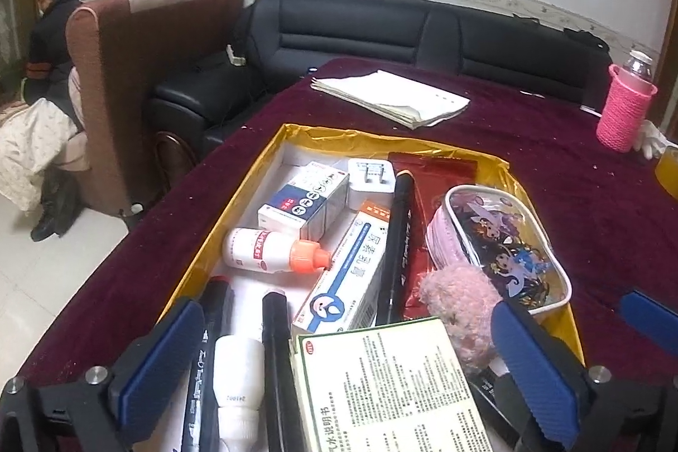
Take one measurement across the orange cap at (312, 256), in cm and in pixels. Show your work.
Real span ~ 2.5 cm
Edges: (289, 256), (330, 256)
Span in the image = 330 - 289 = 41 px
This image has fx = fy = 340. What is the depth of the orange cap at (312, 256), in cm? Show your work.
Depth = focal length * real span / span in the image = 340 * 2.5 / 41 = 20.7 cm
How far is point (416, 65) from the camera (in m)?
1.37
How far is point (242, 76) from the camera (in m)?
1.32
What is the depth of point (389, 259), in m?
0.22
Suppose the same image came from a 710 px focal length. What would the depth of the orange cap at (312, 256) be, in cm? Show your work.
Depth = focal length * real span / span in the image = 710 * 2.5 / 41 = 43.3 cm
